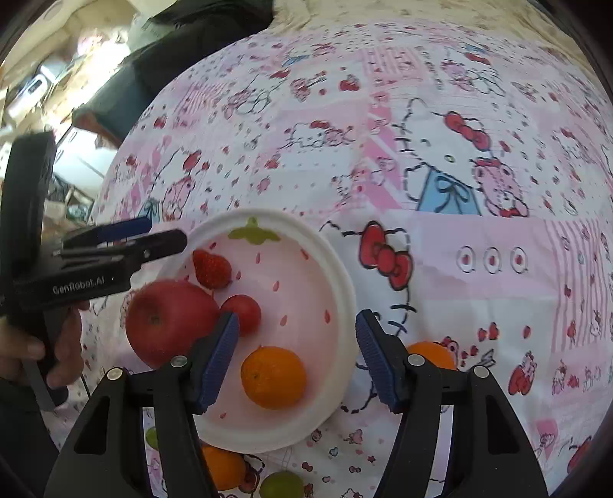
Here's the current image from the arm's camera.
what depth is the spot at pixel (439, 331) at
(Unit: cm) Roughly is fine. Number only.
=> 12
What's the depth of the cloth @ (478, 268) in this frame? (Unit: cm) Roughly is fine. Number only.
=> 12
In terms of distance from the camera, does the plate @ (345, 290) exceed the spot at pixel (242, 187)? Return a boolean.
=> false
